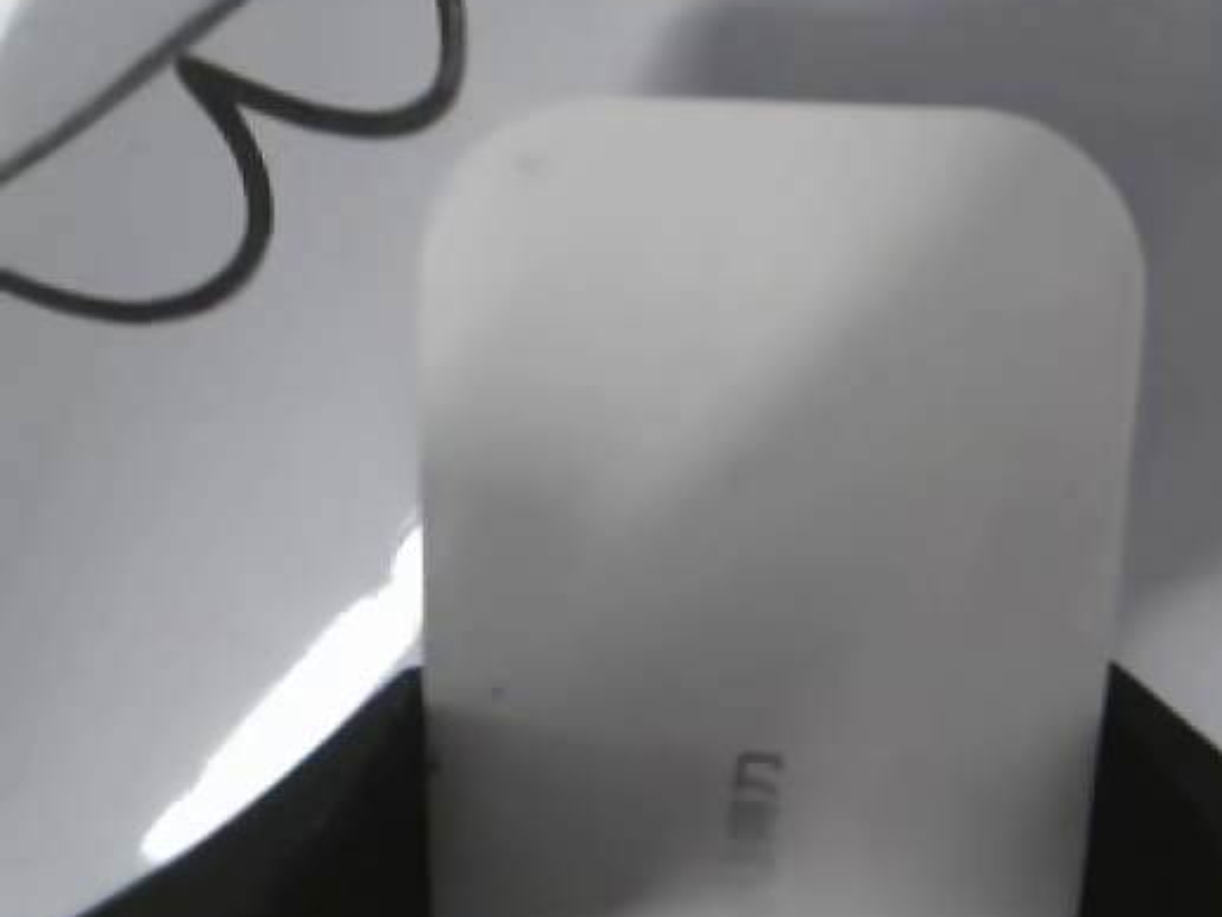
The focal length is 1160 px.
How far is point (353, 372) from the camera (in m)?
0.15
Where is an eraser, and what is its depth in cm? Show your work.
Pixel: (781, 443)
Edges: (424, 601), (1114, 601)
Span in pixels = 1114 − 424 = 690 px
True span ≈ 6.1 cm
Distance from the camera = focal length × true span / span in pixels = 1160 × 6.1 / 690 = 10.3 cm
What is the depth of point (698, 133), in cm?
9.7
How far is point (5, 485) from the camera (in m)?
0.16
